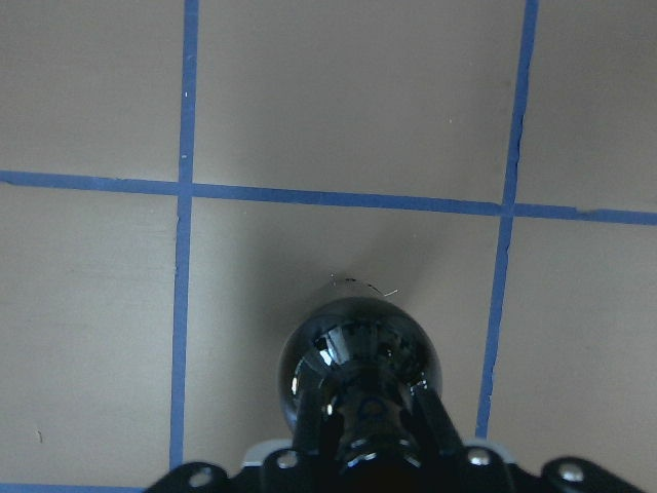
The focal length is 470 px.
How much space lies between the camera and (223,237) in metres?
0.352

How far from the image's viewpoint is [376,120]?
348mm

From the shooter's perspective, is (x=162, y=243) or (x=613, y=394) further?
(x=613, y=394)

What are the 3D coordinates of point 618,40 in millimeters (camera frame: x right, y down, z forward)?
(212, -153, 351)

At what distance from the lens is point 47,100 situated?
13.09 inches

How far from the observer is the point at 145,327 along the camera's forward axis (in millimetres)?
357

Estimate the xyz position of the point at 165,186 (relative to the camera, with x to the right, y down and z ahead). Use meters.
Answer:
(-0.121, -0.043, 0.345)

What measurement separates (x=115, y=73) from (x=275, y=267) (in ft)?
0.582

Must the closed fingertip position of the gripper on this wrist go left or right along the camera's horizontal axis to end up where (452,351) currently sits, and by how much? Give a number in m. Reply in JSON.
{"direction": "right", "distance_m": 0.082}

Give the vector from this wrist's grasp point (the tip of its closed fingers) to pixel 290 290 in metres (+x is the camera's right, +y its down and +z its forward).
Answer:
(-0.044, -0.025, 0.199)

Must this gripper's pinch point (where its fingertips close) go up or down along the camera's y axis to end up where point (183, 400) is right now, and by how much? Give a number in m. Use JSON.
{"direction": "down", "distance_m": 0.060}

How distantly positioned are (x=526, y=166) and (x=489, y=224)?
51 millimetres

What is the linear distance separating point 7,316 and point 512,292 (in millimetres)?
382

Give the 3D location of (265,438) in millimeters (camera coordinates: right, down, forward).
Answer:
(-53, 151, 374)

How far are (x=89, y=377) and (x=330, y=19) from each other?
31.9 centimetres

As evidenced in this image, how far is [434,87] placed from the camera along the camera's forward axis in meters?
0.347

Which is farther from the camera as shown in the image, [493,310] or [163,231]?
[493,310]

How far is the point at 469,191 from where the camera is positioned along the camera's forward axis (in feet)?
1.176

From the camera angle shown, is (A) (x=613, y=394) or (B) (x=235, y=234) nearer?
(B) (x=235, y=234)

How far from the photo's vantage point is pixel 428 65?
0.345 meters

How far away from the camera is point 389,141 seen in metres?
0.350

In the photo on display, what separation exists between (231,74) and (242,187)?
8.0 cm

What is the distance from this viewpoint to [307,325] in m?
0.214

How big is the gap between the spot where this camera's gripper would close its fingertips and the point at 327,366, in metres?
0.040

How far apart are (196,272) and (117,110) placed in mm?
128
